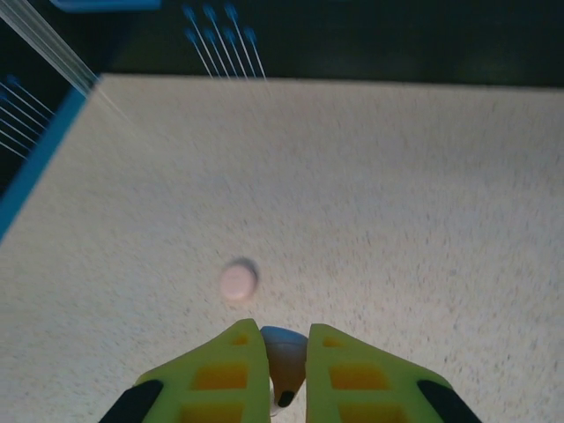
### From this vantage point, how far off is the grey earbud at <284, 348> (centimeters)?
8.7 centimeters

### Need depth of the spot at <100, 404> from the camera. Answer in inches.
17.0 inches

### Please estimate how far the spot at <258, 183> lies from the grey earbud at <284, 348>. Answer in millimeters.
438 millimeters

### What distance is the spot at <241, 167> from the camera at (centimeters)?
53.7 centimeters

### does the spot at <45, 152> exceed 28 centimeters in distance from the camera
yep

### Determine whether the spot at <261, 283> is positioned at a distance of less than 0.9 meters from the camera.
yep

